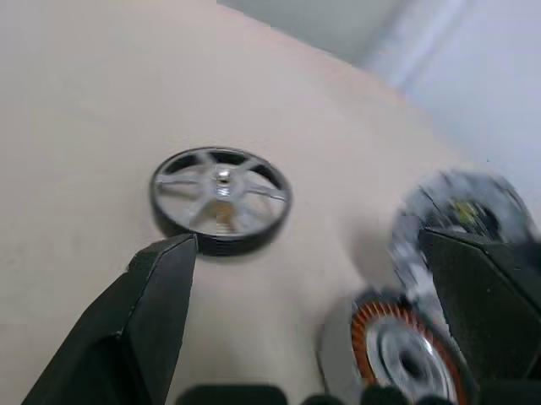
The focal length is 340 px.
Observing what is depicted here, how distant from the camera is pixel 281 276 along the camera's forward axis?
202mm

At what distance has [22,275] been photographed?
13.3 centimetres

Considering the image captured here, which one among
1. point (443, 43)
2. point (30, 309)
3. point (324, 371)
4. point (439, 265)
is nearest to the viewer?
point (439, 265)

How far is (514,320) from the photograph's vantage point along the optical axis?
0.064 m

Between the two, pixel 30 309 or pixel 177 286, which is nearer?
pixel 177 286

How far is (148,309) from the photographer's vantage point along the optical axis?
2.61 inches

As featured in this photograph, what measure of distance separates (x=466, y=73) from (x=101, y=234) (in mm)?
1011

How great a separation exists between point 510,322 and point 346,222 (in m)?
0.216

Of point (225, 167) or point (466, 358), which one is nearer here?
point (466, 358)

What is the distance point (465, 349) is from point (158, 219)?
14.7 centimetres

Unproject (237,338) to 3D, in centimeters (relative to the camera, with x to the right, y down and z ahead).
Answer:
(-1.5, 6.3, 15.9)

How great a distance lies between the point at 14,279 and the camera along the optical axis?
131 millimetres

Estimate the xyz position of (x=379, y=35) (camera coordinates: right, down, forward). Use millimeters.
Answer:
(336, -531, 1017)

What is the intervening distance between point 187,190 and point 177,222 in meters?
0.034

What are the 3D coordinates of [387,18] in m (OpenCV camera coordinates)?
(0.354, -0.568, 0.993)

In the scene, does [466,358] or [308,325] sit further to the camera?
[308,325]

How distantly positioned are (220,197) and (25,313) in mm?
100

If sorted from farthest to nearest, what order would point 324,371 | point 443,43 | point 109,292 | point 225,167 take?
1. point 443,43
2. point 225,167
3. point 324,371
4. point 109,292

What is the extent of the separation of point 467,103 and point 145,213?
3.141 ft

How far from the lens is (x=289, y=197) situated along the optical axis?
8.08 inches

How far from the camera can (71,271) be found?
143 mm

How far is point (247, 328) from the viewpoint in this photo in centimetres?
16.5

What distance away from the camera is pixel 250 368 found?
0.152m
